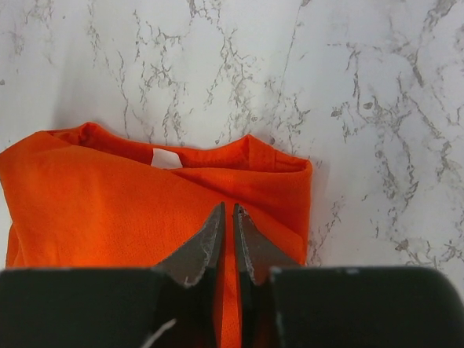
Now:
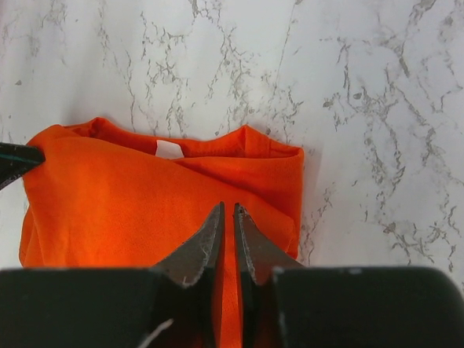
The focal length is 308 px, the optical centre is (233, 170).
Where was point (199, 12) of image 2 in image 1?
[197, 11]
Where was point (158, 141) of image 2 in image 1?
[155, 149]
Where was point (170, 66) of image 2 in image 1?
[166, 69]
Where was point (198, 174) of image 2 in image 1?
[198, 187]
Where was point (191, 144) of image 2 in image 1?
[190, 153]
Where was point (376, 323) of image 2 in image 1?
on the gripper
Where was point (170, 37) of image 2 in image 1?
[166, 38]
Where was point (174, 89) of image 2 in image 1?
[171, 93]
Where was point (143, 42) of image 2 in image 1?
[136, 43]
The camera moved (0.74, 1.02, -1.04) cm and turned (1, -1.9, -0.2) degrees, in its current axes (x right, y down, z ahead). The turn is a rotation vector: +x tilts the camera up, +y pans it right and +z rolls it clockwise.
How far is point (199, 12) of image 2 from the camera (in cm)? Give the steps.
Same point in image 1: (197, 11)
Lens distortion: small
Without the rotation = (197, 11) rotated by (-1, 1.9, 0.2) degrees = (208, 18)
Parallax in x = 208 − 199 = 9 px, too small to triangulate
Estimated depth ≈ 22.1 cm
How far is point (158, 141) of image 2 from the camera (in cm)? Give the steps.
Same point in image 1: (155, 149)
Lens distortion: small
Without the rotation = (155, 149) rotated by (-1, 1.9, 0.2) degrees = (166, 154)
Parallax in y = 154 − 141 = 13 px
Pixels from centre = 154 − 170 = -16 px
Depth = (focal length × move down − pixels from centre × move ahead) ÷ parallax = (308 × 1.02 − (-16) × (-1.04)) ÷ 13 = (314.16 − 16.64) ÷ 13 = 297.52 ÷ 13 = 22.9 cm
